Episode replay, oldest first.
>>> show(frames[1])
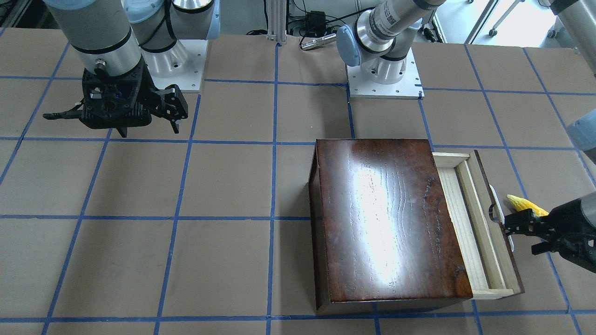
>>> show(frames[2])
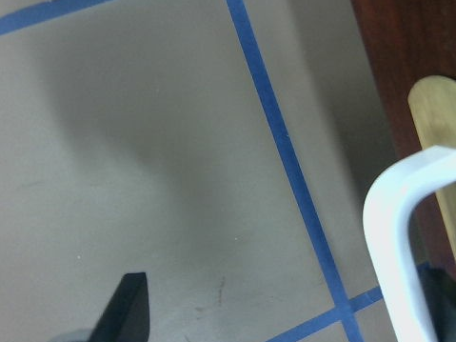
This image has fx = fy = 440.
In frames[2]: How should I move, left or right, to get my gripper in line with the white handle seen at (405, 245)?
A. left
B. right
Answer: B
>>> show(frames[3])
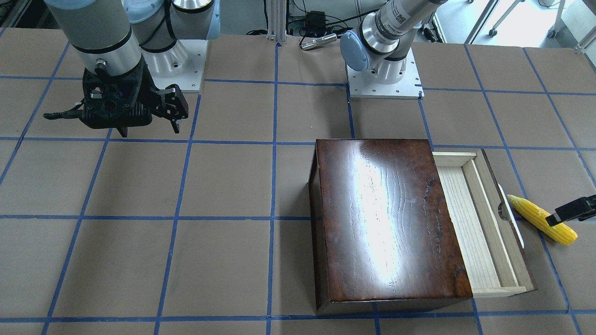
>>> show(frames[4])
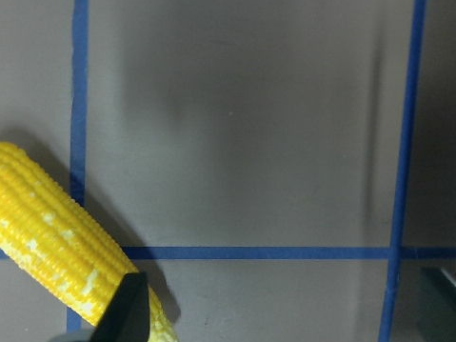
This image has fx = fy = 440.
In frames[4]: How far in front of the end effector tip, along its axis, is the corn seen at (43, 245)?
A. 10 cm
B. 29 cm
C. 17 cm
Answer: A
